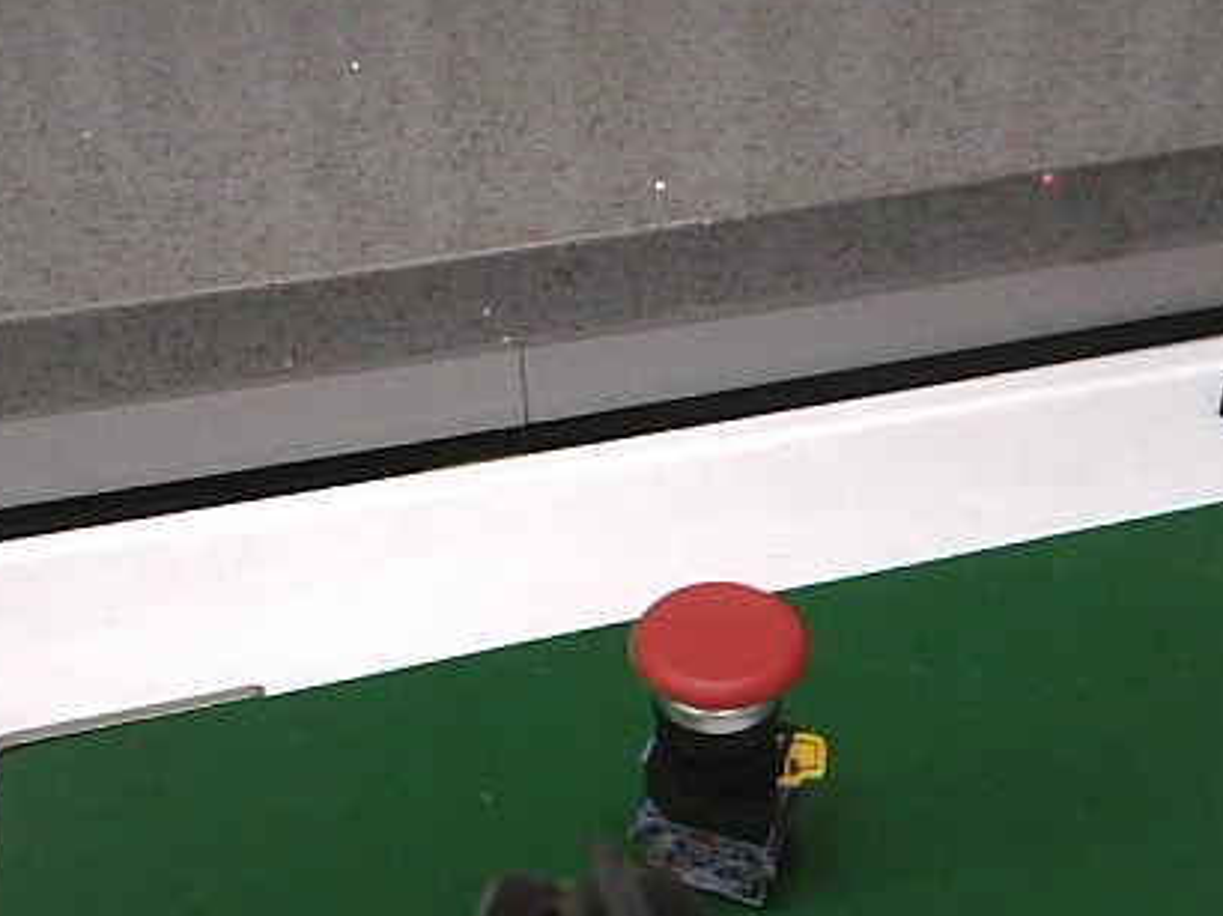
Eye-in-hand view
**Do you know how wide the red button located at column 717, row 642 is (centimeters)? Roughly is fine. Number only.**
4

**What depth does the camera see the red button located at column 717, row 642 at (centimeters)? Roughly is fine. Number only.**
32

